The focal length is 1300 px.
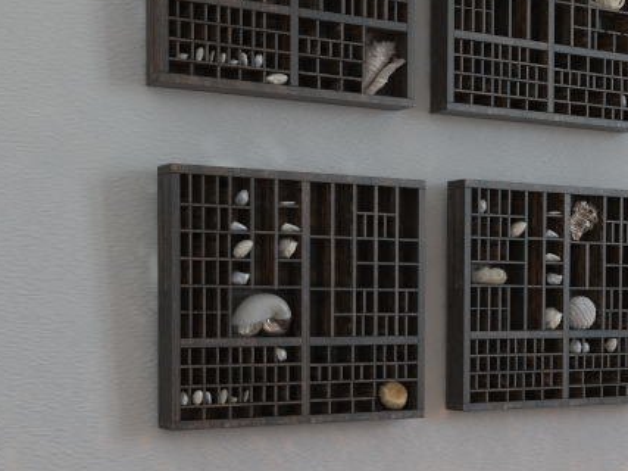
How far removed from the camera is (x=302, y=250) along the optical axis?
7.07 feet

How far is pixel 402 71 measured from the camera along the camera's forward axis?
231 cm

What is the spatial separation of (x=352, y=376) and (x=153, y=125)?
1.70ft

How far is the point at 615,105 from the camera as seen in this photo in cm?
254

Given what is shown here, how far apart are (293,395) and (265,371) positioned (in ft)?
0.28

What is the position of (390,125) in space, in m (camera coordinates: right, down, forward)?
(0.14, -0.19, 2.34)

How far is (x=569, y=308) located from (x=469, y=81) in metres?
0.47

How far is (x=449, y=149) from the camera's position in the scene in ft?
7.87

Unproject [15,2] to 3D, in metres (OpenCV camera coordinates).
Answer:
(-0.44, -0.35, 2.05)

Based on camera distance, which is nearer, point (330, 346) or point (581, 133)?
point (330, 346)

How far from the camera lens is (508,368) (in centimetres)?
234

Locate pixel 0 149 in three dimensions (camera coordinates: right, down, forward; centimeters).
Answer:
(-46, -12, 202)

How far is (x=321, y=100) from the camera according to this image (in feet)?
7.38

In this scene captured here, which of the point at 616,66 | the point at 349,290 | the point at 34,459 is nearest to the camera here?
the point at 34,459

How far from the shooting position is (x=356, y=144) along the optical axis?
90.8 inches

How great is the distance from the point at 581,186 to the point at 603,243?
0.14 m

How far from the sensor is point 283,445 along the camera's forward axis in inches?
86.0

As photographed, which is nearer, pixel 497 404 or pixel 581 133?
pixel 497 404

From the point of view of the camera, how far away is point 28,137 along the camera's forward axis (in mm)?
2039

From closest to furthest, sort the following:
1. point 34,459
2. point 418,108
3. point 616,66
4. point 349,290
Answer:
point 34,459 < point 349,290 < point 418,108 < point 616,66

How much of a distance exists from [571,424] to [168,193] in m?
0.94

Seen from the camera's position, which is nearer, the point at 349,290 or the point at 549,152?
the point at 349,290

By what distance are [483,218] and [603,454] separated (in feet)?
1.81
